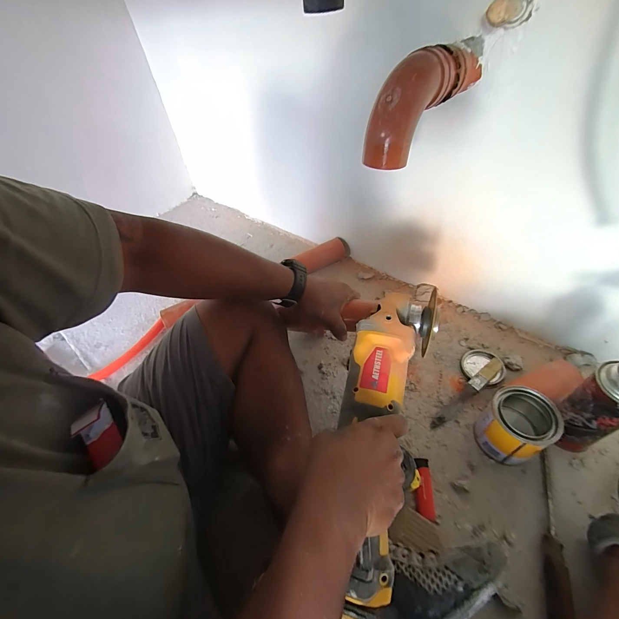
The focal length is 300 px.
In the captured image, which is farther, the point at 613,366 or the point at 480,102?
the point at 480,102

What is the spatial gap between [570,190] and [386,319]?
0.35 metres

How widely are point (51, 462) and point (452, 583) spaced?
0.39 metres

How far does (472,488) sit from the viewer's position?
459mm

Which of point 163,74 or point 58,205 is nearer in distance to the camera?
point 58,205

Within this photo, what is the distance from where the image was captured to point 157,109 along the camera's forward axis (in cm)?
88.2

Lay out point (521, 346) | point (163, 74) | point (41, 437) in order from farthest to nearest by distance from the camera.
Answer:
point (163, 74) > point (521, 346) > point (41, 437)

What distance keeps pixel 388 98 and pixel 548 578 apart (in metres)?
0.60

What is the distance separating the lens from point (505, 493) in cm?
44.7

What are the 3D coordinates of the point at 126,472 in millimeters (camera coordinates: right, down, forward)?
(-136, 121, 224)

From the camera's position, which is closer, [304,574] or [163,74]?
[304,574]

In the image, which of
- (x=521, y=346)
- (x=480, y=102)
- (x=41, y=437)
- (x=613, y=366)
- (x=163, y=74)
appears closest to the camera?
(x=41, y=437)

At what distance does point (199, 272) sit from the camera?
0.38 metres

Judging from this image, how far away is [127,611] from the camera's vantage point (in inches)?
8.30

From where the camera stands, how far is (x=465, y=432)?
50.6 centimetres

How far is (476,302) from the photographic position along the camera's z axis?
649 millimetres

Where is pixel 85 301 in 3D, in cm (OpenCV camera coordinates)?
(-20.3, -0.7, 27.5)

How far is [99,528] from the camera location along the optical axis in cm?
20.8

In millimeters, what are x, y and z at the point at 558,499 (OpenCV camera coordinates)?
(352, 269, 429)

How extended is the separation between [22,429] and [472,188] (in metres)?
0.64

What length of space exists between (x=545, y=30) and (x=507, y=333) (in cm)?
47.7

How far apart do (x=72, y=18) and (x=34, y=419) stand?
3.039 feet

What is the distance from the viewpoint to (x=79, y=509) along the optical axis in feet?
0.65
